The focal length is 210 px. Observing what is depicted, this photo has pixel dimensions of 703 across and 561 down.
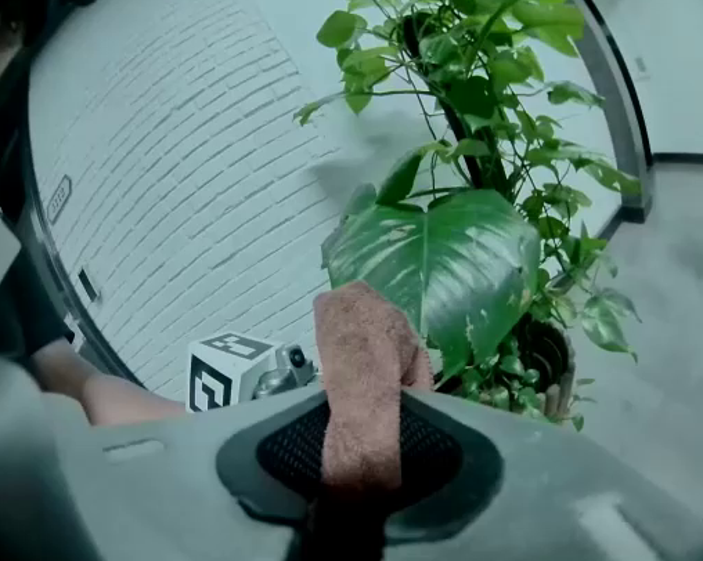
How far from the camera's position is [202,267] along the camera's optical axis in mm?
655

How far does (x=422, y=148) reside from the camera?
0.216 m

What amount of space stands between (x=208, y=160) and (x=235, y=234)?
269 mm

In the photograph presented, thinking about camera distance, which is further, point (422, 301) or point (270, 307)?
point (270, 307)

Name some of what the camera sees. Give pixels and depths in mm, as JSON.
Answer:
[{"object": "cloth", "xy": [363, 366], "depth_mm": 81}, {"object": "leaf", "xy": [437, 263], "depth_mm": 190}]

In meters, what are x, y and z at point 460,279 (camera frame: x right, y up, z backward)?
(0.096, 0.001, -0.172)

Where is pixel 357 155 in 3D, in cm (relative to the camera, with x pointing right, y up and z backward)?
(1.7, 41.9, -63.7)

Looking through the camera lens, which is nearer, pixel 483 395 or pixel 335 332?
pixel 335 332

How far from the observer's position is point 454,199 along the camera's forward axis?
244 millimetres

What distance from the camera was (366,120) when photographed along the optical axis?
23.83 inches

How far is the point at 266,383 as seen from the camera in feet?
0.485

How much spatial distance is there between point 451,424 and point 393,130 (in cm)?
81.2

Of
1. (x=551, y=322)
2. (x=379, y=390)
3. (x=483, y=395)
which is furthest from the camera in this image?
(x=551, y=322)

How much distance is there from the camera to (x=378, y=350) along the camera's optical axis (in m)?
0.084

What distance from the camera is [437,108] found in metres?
0.486

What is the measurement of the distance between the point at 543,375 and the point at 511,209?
0.739 metres

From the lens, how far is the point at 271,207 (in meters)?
0.645

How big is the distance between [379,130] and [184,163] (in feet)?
2.217
